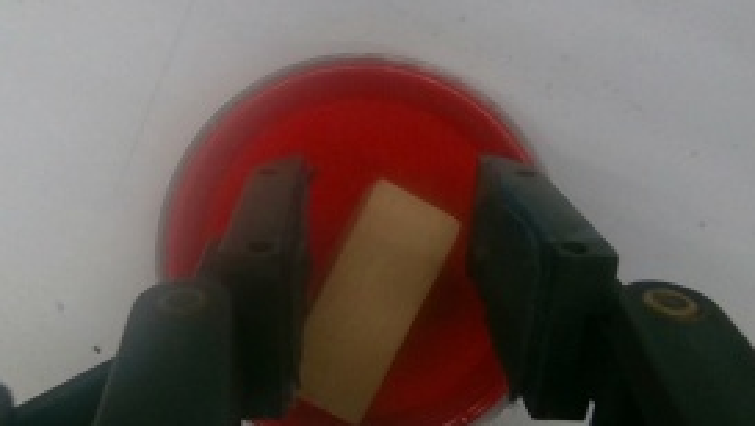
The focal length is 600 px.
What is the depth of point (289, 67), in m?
0.14
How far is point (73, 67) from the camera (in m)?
0.14
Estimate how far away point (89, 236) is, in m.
0.13
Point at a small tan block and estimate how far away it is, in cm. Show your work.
Pixel: (402, 236)
Edges: (318, 404), (419, 201)
Apparent size = sqrt((419 - 318)^2 + (404 - 201)^2) = 227 px
Real size ≈ 3.4 cm
Depth = focal length * real size / apparent size = 600 * 3.4 / 227 = 9.0 cm
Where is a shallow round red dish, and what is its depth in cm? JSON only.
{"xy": [369, 114], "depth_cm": 12.1}
